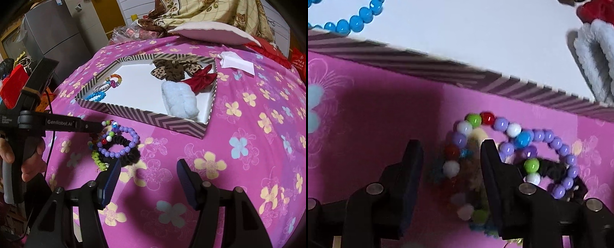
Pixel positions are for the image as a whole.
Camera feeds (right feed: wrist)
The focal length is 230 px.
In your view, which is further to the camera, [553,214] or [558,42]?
[558,42]

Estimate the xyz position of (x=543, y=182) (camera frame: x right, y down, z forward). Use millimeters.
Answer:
(61, 45, 156)

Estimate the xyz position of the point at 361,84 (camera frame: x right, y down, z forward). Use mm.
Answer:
(-62, -23, 130)

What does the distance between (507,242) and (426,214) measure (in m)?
0.062

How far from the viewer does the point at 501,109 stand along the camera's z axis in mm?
155

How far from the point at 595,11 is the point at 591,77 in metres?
0.082

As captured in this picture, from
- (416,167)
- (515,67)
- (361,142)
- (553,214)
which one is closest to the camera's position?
(553,214)

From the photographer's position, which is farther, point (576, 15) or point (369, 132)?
point (576, 15)

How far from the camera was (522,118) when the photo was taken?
0.522 ft

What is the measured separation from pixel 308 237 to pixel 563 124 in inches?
6.99

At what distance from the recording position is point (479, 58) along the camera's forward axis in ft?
0.505

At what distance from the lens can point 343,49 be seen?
0.109 meters

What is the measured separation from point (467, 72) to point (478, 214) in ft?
0.263

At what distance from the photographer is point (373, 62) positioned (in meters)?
0.123

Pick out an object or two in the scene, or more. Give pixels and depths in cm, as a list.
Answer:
- red bow [606, 3]: 19.2 cm
- white fluffy scrunchie [606, 58]: 16.4 cm

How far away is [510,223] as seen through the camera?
0.235 feet

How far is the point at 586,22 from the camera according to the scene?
0.194 meters

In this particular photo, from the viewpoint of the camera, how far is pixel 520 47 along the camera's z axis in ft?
0.543
